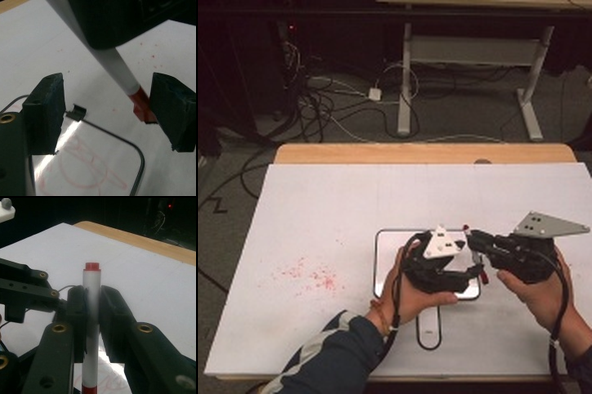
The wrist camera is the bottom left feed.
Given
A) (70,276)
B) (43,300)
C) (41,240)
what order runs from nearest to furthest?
(43,300), (70,276), (41,240)

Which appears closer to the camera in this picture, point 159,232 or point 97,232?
point 97,232

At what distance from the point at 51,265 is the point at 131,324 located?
34.9 cm

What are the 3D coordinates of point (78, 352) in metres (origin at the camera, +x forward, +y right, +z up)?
(0.079, -0.009, -0.025)

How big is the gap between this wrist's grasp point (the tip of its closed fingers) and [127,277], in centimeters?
25.4

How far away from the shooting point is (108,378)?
0.205 meters

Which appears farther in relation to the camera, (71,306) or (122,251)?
(122,251)

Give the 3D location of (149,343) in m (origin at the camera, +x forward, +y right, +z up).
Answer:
(0.063, 0.017, -0.016)

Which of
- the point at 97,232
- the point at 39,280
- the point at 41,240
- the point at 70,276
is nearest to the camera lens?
the point at 39,280

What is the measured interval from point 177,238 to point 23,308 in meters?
1.974

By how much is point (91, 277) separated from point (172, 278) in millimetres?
296

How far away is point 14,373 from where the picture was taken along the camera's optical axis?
2.03 inches

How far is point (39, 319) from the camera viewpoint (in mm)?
271

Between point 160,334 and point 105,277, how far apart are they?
292mm

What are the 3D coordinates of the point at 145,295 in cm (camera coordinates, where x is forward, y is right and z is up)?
(31.6, 8.1, 0.1)

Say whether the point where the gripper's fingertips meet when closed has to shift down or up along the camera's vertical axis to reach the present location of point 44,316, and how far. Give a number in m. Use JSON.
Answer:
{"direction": "down", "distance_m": 0.025}

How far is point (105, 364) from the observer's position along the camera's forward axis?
0.715 feet

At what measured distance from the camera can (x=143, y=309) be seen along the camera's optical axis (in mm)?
291

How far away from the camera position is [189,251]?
1.509 feet

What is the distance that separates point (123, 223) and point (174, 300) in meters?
1.667

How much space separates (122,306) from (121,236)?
481mm

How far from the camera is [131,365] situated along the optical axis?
0.073 m

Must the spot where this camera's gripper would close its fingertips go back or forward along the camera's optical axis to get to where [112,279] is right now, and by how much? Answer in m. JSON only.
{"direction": "forward", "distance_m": 0.239}

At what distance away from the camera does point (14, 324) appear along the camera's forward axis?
0.261 metres

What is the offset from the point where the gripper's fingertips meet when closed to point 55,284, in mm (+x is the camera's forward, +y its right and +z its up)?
(229, -80, 30)

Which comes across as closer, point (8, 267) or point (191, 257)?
point (8, 267)

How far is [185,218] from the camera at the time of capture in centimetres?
171.2
